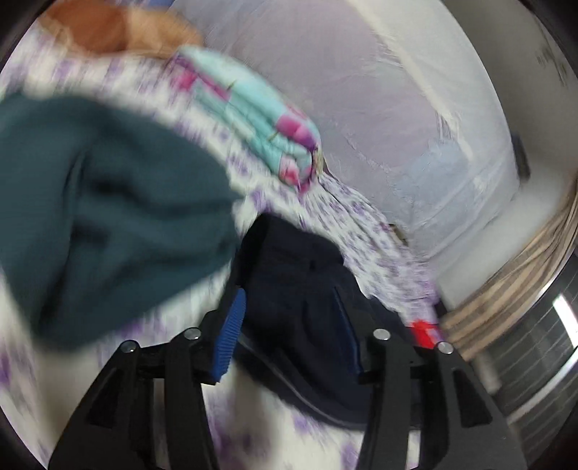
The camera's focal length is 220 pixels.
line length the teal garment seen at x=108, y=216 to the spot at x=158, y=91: 293mm
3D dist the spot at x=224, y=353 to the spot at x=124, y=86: 316mm
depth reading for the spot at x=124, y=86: 176mm
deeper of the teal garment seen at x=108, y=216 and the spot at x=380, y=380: the teal garment seen at x=108, y=216
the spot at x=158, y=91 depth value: 253mm
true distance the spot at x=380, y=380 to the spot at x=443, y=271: 1401mm
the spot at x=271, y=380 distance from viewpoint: 129mm
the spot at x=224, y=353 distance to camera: 75mm
